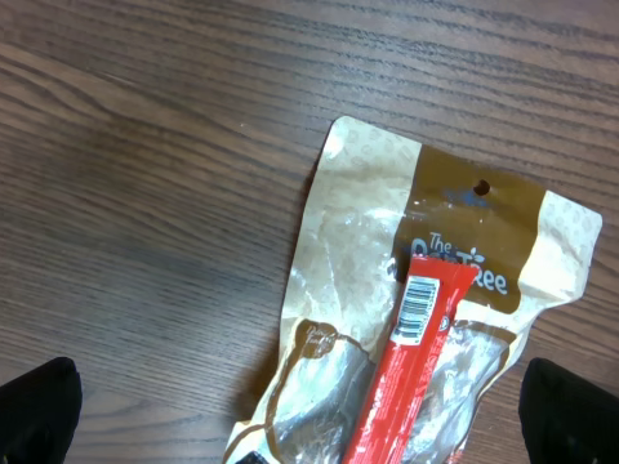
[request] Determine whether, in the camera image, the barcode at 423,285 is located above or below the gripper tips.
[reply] above
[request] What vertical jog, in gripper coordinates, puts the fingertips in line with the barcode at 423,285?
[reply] down by 32 mm
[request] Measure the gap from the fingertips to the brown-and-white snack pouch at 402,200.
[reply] 126 mm
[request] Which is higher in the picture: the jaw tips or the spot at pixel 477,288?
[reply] the spot at pixel 477,288
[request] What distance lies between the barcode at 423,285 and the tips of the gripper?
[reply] 112 mm
